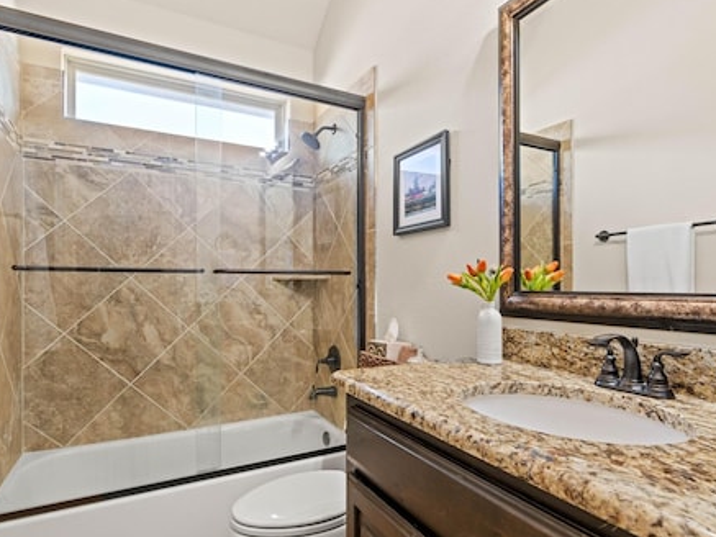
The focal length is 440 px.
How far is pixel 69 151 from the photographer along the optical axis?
218cm

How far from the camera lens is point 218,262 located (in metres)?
2.29

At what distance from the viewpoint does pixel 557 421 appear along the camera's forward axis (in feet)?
3.08

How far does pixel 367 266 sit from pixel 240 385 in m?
0.96

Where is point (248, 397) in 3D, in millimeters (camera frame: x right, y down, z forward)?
(-585, 695, 2349)

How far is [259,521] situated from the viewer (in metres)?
1.30

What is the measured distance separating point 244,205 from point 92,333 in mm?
976

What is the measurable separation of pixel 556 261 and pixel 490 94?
2.00 feet

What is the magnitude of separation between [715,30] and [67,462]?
106 inches

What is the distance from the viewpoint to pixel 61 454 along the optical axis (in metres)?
2.02

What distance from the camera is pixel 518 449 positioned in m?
0.58

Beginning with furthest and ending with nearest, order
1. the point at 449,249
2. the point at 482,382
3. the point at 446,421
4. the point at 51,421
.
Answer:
the point at 51,421 > the point at 449,249 > the point at 482,382 > the point at 446,421

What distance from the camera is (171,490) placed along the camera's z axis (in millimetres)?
1730

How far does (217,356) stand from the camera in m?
2.25

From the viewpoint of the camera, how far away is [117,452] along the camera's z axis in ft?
6.79

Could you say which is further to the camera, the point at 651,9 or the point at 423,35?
the point at 423,35

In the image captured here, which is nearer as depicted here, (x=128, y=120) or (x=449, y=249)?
(x=449, y=249)

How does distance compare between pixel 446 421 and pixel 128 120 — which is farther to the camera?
pixel 128 120

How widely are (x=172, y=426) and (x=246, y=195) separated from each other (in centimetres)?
125

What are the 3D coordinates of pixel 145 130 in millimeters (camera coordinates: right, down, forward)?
(-1093, -709, 2323)

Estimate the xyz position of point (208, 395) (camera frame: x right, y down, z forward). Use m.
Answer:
(-0.74, 0.64, 2.19)

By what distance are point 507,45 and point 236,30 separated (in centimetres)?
185

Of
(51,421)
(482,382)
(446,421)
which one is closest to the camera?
(446,421)
